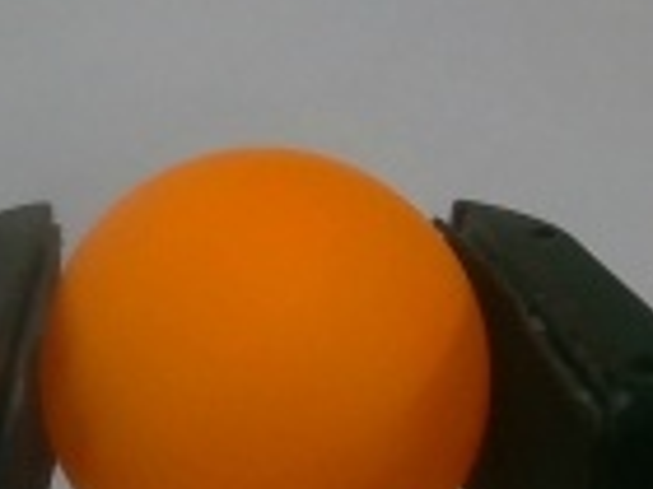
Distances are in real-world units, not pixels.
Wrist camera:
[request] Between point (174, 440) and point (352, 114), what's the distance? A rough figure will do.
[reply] 0.15 meters
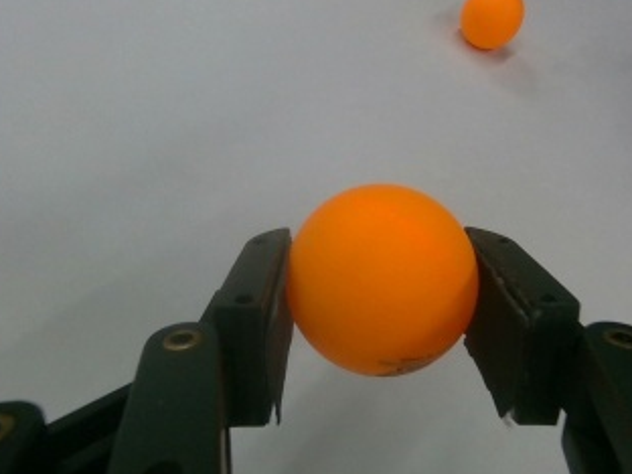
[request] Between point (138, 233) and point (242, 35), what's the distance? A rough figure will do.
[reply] 0.14 meters
